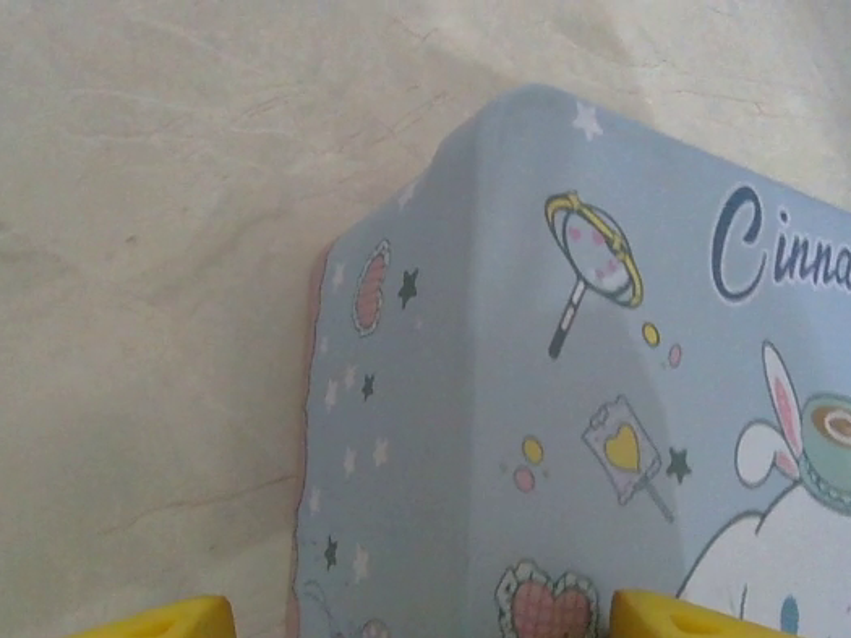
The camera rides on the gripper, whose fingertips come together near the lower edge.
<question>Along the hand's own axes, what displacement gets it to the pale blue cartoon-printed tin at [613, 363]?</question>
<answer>right 3.0 cm, up 3.3 cm, forward 2.3 cm</answer>
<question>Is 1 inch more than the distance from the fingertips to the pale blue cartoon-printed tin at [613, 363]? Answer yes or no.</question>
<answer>no</answer>
